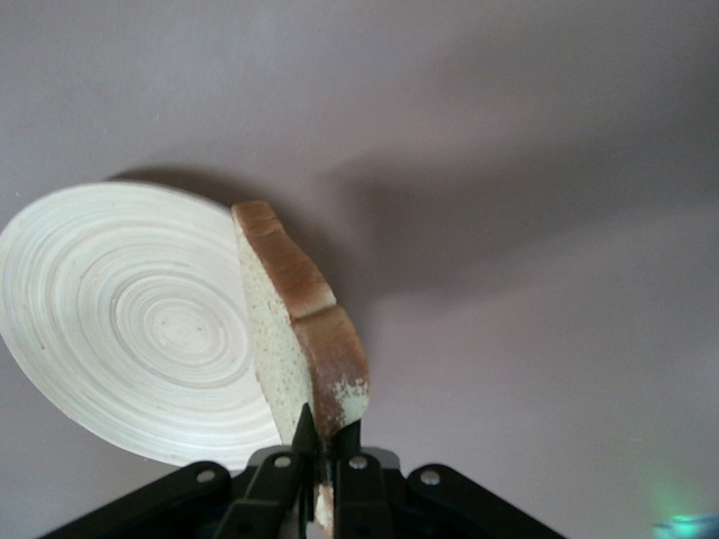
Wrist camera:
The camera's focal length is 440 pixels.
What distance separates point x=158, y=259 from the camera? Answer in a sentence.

Measured from the camera, point x=158, y=259 is 35.0 centimeters away.

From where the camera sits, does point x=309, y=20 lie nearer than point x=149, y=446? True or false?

True.

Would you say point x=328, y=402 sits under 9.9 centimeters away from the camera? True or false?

False.

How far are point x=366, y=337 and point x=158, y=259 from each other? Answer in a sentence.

From point x=366, y=337 to point x=158, y=259 it is 18.5 centimeters.

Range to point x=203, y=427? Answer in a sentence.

Along the camera's viewing axis, point x=203, y=427 is 44.7 centimeters out.

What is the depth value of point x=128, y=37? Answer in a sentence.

In this image, the depth of point x=128, y=37 is roughly 28.4 centimeters.

